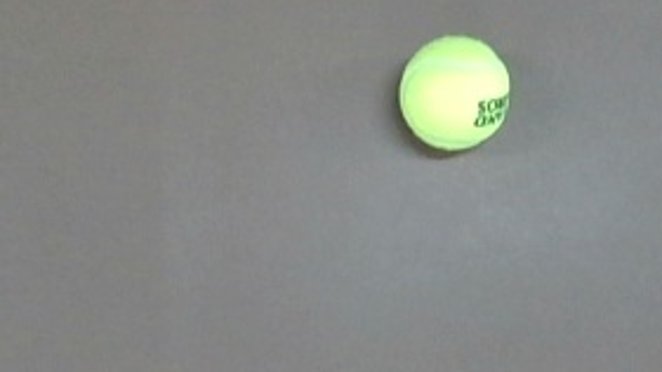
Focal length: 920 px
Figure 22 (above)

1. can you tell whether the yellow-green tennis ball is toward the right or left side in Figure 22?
Right.
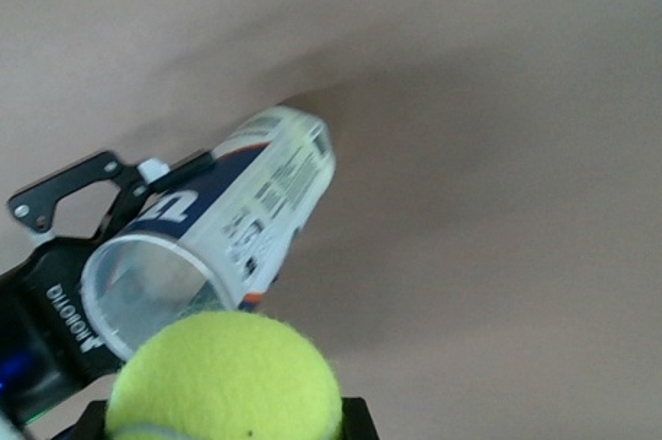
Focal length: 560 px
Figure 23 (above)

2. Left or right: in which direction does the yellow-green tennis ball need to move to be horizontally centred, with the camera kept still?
Right.
